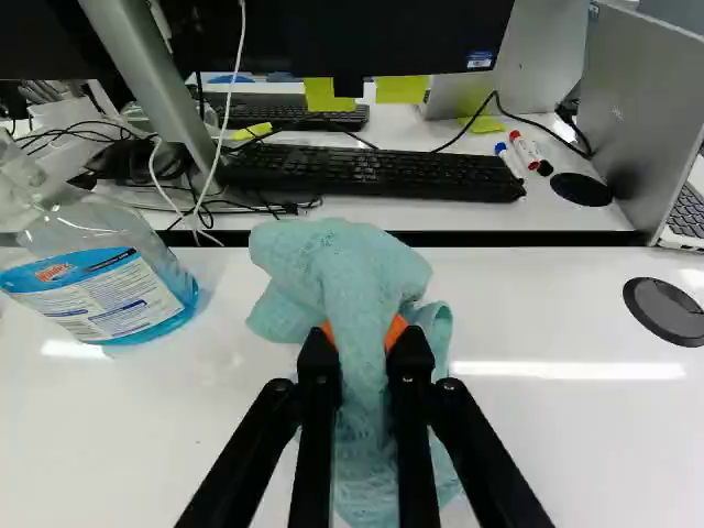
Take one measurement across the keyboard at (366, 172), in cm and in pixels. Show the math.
Actual size ≈ 43.9 cm
Edge pixels: (228, 165), (520, 180)
Size in pixels = √((520 − 228)² + (180 − 165)²) = 292 px
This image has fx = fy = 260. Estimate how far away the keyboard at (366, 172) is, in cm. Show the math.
Distance = focal length × actual size / size in pixels = 260 × 43.9 / 292 = 39.1 cm
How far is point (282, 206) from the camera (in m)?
0.38
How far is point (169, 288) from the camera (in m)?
0.24
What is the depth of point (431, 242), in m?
0.35
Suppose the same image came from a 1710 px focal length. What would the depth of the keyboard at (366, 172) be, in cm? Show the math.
Distance = focal length × actual size / size in pixels = 1710 × 43.9 / 292 = 257.1 cm
